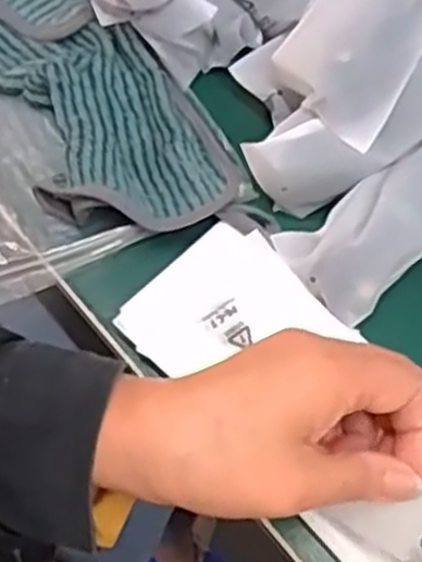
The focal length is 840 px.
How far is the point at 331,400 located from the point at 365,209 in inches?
4.45

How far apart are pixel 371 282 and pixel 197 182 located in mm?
100

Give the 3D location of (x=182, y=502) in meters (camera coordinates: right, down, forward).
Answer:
(-0.010, 0.079, 0.297)

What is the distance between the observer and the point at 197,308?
0.390m

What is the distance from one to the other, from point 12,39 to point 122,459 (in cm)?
26.7

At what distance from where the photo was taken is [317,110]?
38.8cm

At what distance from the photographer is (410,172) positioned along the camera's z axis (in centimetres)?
38.6

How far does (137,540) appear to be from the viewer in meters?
0.527

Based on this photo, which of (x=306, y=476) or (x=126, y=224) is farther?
(x=126, y=224)

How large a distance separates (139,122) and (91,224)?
0.211ft

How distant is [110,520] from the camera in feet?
1.090

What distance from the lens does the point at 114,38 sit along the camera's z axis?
0.447 m

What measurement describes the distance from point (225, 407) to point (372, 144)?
0.157 meters

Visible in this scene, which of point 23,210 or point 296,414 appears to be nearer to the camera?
point 296,414

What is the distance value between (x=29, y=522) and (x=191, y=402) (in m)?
0.081

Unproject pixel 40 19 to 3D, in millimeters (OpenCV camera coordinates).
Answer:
(-95, -146, 462)

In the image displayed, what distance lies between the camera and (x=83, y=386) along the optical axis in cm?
30.3

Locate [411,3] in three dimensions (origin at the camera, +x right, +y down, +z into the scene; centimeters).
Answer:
(9.0, -12.5, 37.9)

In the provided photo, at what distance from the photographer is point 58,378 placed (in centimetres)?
30.6

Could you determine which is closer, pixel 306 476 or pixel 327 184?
pixel 306 476

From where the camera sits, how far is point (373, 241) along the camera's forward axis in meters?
0.378
